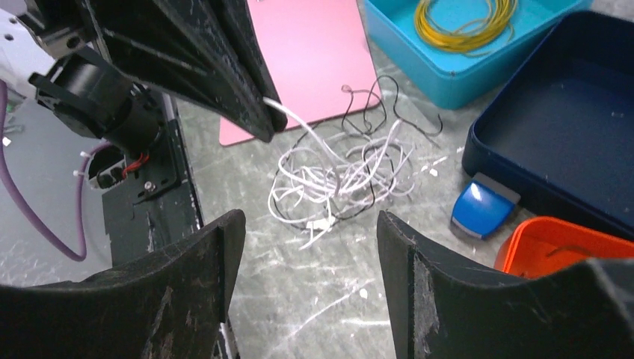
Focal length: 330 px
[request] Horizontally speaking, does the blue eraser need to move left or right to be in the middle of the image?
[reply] left
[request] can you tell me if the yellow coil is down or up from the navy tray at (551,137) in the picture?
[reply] up
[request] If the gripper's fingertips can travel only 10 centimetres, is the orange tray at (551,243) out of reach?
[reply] Yes
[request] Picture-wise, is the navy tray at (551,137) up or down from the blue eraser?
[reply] up
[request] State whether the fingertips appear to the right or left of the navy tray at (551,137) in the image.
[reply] left
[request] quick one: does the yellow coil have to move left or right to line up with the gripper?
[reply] left
